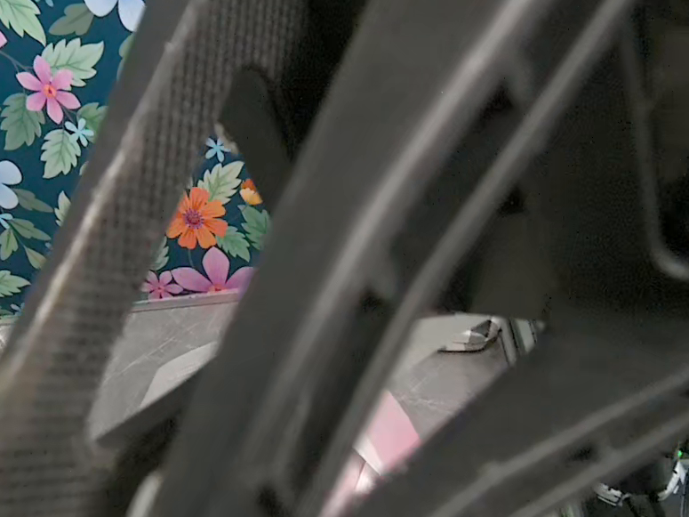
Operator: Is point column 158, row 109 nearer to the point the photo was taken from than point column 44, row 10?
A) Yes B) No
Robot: A)
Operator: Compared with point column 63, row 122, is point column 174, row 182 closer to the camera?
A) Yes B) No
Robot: A)
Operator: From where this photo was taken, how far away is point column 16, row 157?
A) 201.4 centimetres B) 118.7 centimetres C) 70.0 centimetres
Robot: C)
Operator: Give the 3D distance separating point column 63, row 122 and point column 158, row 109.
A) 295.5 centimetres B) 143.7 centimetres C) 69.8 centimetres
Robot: C)
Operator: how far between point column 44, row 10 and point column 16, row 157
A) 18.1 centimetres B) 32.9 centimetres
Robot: A)
